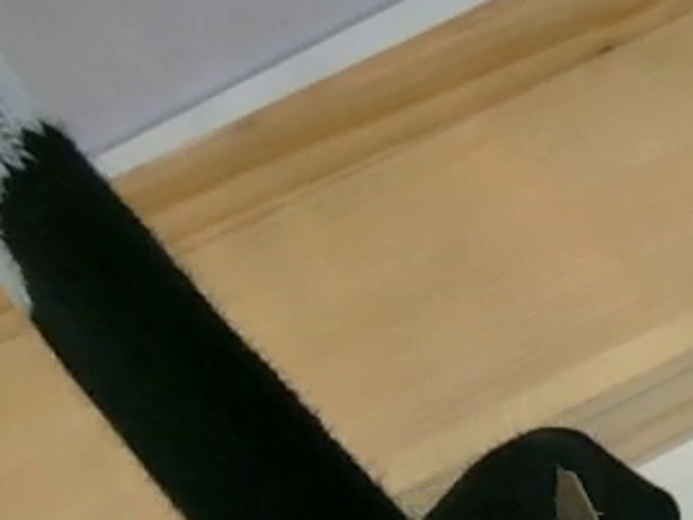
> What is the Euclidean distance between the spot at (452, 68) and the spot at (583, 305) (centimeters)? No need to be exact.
Around 15 centimeters.
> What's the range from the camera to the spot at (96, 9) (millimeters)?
603 millimeters, roughly.
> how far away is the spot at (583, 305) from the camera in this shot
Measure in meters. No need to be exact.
Roughly 0.41 meters.
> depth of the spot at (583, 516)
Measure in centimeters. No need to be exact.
Approximately 12 centimeters.
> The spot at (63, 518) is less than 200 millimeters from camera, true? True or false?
false
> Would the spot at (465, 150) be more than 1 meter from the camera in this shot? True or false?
false
